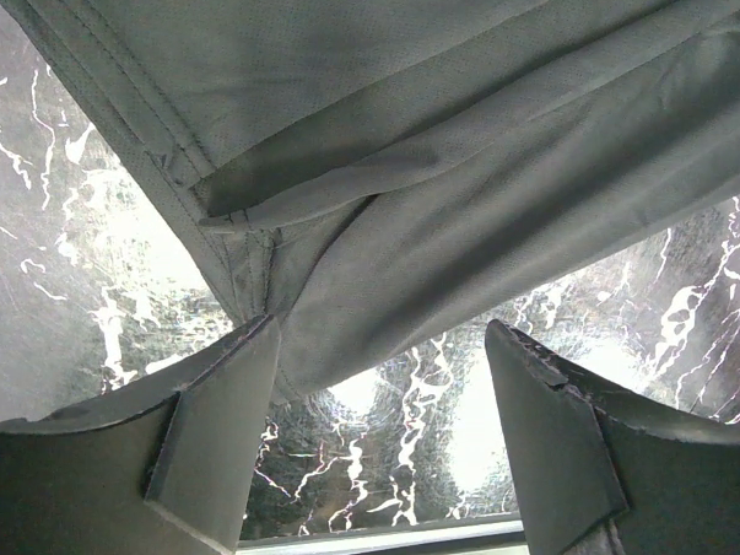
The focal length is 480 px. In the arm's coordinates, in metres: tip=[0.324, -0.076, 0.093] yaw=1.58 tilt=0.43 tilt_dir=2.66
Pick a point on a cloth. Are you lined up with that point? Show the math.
Cloth: at (377, 150)
Going straight down, the gripper lands at: (346, 226)
Gap right in the picture ~ 0.013 m
Gap up in the picture ~ 0.035 m
Picture right, in the arm's axes = (cos(yaw), sin(yaw)) = (cos(1.58), sin(1.58)) = (-0.009, 1.000)
Picture up, in the arm's axes = (-sin(yaw), cos(yaw)) = (-1.000, -0.009)
Move = gap right * picture right + gap up * picture up = 0.013 * (-0.009, 1.000) + 0.035 * (-1.000, -0.009) = (-0.035, 0.013) m
New position = tip + move = (0.324, -0.076) + (-0.035, 0.013) = (0.289, -0.063) m
Distance to move = sqrt((-0.035)**2 + 0.013**2) = 0.037 m
Lined up (within 0.02 m)? 0.037 >= 0.02, so no
